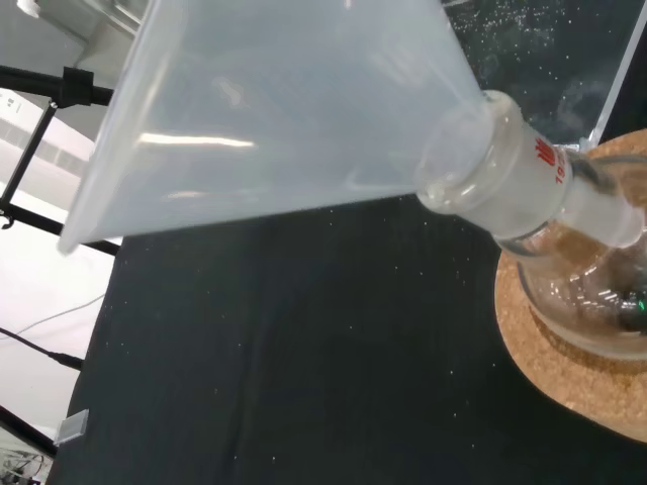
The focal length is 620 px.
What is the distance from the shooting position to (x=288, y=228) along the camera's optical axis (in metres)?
0.339

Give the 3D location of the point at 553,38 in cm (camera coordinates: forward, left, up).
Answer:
(24.3, -8.8, 8.0)

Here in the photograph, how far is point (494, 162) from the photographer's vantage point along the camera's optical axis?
0.103 m

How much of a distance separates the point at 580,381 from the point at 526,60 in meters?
0.153

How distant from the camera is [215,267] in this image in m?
0.386

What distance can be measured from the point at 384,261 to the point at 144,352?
8.51 inches

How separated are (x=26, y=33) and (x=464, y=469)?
58.05 inches

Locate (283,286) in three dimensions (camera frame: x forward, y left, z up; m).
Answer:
(0.319, 0.022, -0.022)

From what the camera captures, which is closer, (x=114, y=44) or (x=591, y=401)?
(x=591, y=401)

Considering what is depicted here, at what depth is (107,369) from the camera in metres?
0.447

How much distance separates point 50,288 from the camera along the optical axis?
218.3cm

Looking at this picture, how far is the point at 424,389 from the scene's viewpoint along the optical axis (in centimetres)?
22.2

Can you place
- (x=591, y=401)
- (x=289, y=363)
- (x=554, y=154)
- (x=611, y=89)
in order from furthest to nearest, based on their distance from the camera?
(x=289, y=363) > (x=611, y=89) > (x=591, y=401) > (x=554, y=154)

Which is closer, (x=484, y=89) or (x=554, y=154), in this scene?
(x=554, y=154)

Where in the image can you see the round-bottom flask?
(566, 233)

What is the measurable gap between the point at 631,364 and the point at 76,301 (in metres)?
2.336

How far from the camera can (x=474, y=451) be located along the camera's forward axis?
19.7 centimetres

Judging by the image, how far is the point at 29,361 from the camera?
184.3 cm
